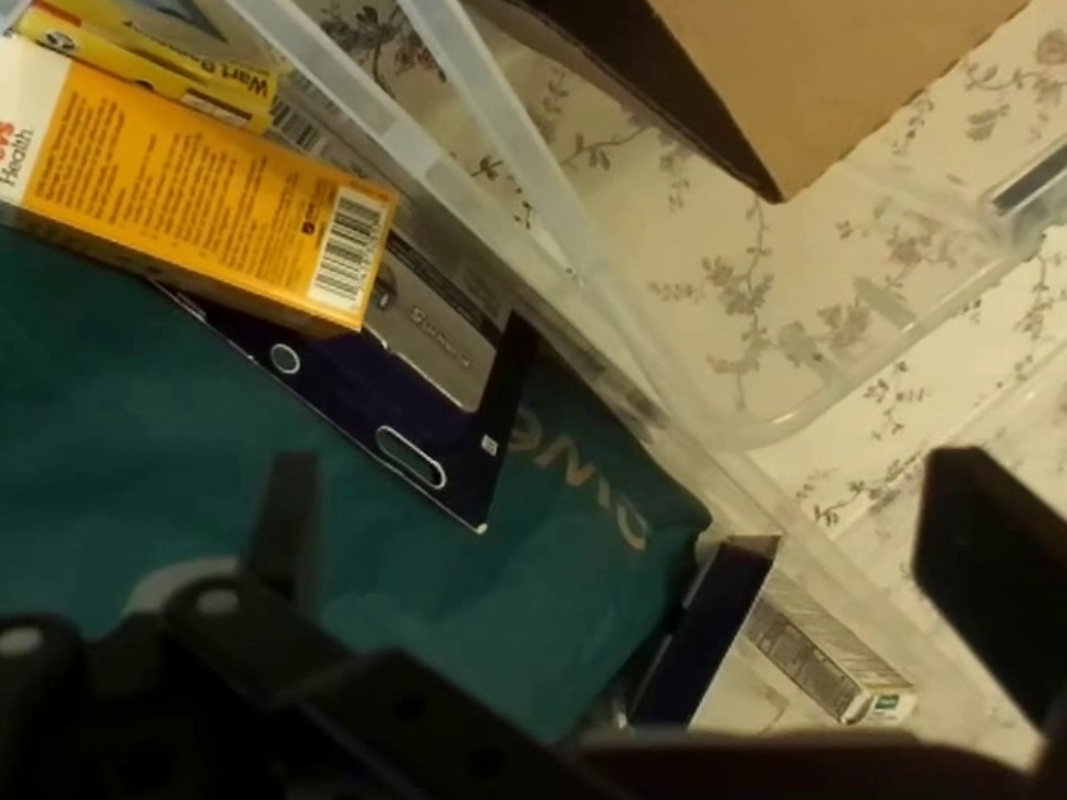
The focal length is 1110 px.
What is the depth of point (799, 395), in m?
0.716
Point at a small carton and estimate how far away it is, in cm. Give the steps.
Location: (81, 158)
Endpoints: (135, 271), (195, 111)
Apparent size = sqrt((195 - 135)^2 + (271 - 111)^2) = 171 px
Actual size ≈ 5.3 cm
Distance = focal length * actual size / apparent size = 1110 * 5.3 / 171 = 34.4 cm
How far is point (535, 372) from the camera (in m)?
0.489
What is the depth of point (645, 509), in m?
0.471
